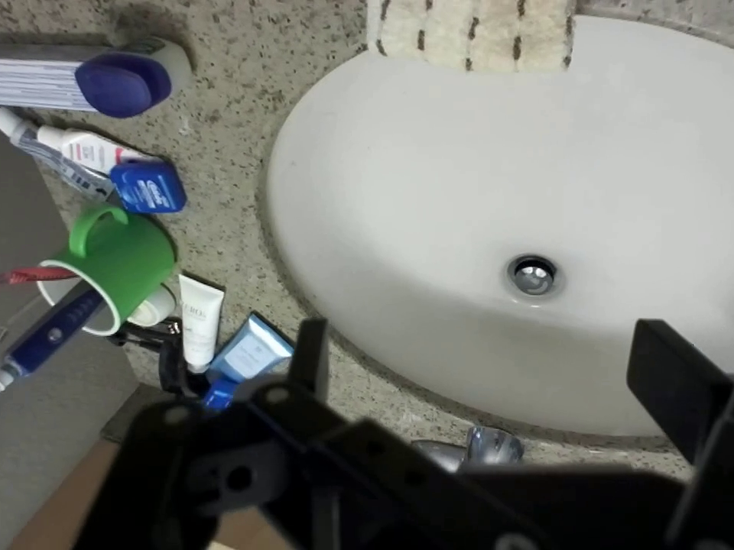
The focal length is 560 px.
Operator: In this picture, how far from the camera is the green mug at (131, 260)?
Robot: From where the picture was taken, the green mug at (131, 260) is about 0.476 meters away.
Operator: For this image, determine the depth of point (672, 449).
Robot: Point (672, 449) lies at roughly 0.446 meters from the camera.
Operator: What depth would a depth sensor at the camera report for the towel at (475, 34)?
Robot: The estimated depth of the towel at (475, 34) from the camera is 0.272 meters.
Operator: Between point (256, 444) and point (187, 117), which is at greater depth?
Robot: Between point (256, 444) and point (187, 117), the greater distance from the camera belongs to point (187, 117).
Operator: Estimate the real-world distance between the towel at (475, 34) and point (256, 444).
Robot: Going straight from the towel at (475, 34) to point (256, 444) covers 0.232 meters.
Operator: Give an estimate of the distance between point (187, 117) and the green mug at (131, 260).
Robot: Measured in 3D, the distance from point (187, 117) to the green mug at (131, 260) is 0.137 meters.
